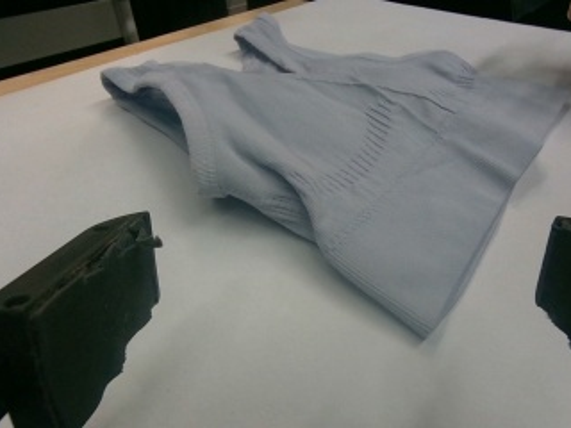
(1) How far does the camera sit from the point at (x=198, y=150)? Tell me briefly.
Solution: It's about 8.4 inches away.
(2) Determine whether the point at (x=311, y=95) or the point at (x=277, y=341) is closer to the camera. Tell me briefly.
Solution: The point at (x=277, y=341) is closer.
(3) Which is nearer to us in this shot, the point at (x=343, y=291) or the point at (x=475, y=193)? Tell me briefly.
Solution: The point at (x=343, y=291) is closer to the camera.
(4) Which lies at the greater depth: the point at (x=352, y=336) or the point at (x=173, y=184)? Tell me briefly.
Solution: That's the point at (x=173, y=184).
